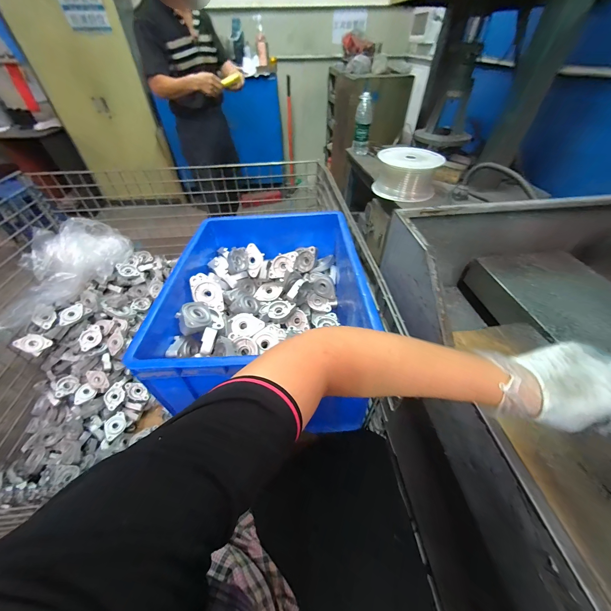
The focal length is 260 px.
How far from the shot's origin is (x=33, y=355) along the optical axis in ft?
3.098

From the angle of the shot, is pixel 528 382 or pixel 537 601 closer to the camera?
pixel 528 382

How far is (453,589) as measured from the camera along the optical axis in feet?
2.218

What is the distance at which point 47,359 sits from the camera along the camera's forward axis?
3.299 feet

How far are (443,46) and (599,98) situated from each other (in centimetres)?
79.8

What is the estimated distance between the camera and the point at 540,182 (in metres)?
1.541

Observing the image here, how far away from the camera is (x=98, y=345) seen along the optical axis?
102.8 cm

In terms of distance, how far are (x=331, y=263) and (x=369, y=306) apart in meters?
0.399

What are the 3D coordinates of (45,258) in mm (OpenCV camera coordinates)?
(-1028, -186, 1023)

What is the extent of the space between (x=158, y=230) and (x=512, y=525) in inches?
60.10

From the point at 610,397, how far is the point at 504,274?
1.477 feet

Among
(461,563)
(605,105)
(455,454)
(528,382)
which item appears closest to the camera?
(528,382)

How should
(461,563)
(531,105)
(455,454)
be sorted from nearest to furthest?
(455,454), (461,563), (531,105)

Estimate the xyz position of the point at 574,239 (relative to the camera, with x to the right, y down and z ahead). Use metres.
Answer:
(0.720, -0.176, 0.693)

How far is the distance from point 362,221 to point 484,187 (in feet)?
2.544

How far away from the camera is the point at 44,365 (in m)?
1.004

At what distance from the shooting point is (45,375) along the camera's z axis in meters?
1.021

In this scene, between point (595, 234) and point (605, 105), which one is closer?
point (595, 234)

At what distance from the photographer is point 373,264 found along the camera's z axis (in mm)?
564

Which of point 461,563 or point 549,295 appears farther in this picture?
point 461,563

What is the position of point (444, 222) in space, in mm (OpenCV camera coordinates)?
(332, -198, 619)

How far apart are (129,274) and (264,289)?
2.451 feet

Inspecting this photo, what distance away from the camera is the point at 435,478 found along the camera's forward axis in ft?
2.467
